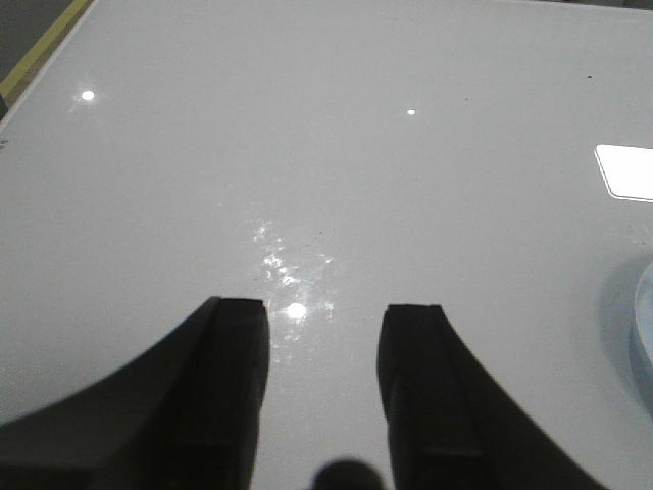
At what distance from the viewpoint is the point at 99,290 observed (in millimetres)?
382

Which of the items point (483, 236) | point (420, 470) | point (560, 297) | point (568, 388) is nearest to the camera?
point (420, 470)

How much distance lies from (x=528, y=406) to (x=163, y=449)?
322 mm

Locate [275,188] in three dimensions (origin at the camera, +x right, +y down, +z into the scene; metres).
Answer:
(-0.047, -0.031, 0.460)

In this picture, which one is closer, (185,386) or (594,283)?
(185,386)

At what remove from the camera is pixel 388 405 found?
0.100 metres

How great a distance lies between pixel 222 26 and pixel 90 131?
23.7 centimetres

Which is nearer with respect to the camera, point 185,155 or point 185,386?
point 185,386

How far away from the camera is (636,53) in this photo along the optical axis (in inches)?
25.19

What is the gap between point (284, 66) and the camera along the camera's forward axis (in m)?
0.588

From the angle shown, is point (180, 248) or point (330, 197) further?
point (330, 197)

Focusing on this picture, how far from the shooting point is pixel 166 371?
83mm

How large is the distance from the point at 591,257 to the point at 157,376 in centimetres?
42.2

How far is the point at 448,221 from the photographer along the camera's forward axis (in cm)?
44.3

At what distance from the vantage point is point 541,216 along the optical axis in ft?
1.478

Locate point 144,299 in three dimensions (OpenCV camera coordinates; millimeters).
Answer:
(-138, 58, 379)

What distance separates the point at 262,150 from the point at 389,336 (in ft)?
1.336

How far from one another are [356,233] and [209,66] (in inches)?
11.51

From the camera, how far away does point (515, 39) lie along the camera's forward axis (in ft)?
2.131

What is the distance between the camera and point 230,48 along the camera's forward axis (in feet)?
2.000

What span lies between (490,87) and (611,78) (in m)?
0.154

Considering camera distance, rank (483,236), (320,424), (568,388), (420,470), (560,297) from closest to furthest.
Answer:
(420,470), (320,424), (568,388), (560,297), (483,236)

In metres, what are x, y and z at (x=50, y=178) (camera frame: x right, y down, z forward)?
(-0.251, -0.040, 0.456)
